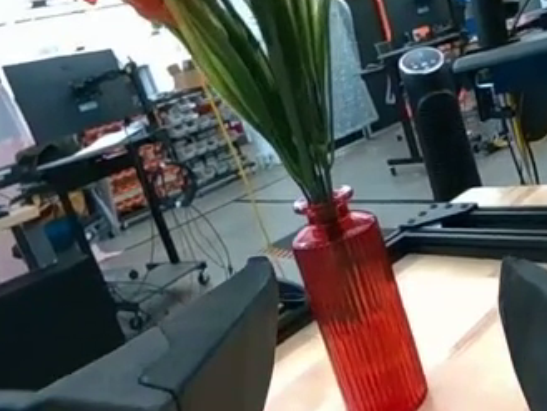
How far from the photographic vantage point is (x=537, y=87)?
71.9cm

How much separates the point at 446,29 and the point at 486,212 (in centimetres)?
381.8

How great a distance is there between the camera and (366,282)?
289 mm

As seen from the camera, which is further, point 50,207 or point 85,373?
point 50,207

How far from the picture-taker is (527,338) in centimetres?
8.9

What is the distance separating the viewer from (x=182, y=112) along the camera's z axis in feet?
18.739

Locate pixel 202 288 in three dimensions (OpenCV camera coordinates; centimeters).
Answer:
(-41.2, 49.1, 329.6)

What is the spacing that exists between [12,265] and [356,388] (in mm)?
3214

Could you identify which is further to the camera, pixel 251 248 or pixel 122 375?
pixel 251 248

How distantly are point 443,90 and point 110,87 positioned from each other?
240.3 cm

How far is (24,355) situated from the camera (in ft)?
7.855

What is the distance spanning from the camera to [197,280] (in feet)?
11.255

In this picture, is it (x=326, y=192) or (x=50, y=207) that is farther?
(x=50, y=207)

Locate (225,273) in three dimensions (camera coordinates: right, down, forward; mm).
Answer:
(-286, 419, 3414)

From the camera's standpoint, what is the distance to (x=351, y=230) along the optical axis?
0.290 m

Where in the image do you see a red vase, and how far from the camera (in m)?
(358, 318), 0.294 m

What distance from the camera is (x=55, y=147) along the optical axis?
3119 millimetres

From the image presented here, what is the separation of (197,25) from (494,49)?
672 millimetres
